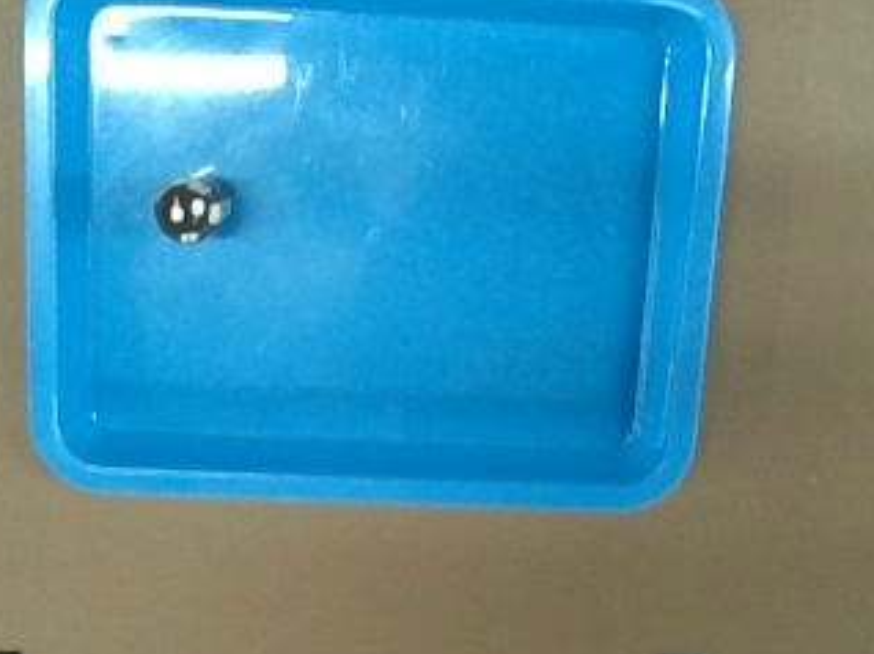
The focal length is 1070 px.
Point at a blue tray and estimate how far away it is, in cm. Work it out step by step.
Position in the image: (432, 295)
Edge pixels: (28, 214), (715, 244)
Size in the image = √((715 − 28)² + (244 − 214)²) = 688 px
Real size ≈ 33.3 cm
Distance from the camera = focal length × real size / size in the image = 1070 × 33.3 / 688 = 51.8 cm
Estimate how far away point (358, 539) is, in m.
0.571
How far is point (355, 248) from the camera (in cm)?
54.2
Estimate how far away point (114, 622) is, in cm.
57.3
